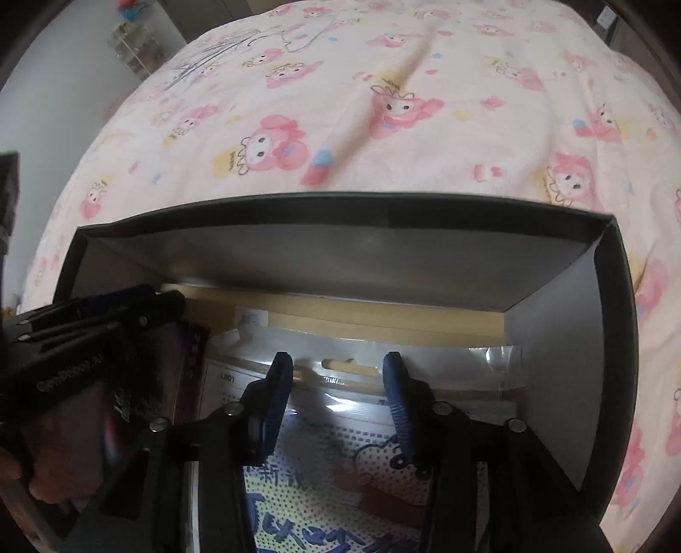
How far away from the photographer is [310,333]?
0.132 m

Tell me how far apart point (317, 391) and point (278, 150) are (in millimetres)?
198

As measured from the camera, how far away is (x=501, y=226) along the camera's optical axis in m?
0.062

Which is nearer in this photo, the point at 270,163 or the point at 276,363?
the point at 276,363

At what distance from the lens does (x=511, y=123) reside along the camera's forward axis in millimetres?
159

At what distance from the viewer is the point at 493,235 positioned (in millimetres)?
66

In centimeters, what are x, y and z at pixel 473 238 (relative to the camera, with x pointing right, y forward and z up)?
(4.1, 7.0, 1.5)

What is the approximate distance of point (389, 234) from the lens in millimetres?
77

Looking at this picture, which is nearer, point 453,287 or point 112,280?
point 453,287

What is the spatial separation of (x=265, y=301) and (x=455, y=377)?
10.9 centimetres

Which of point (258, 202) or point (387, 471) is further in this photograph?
point (387, 471)

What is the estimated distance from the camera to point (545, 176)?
0.456 feet

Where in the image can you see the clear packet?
(341, 426)

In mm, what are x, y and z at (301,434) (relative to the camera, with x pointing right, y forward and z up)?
(-16, 106, -65)

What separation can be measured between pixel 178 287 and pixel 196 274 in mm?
46

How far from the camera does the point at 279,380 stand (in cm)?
9.7

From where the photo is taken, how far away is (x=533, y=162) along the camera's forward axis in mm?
144

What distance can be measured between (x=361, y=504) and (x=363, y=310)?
0.326ft

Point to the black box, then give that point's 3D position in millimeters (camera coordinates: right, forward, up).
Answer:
[341,255], at (2, 95, 12)
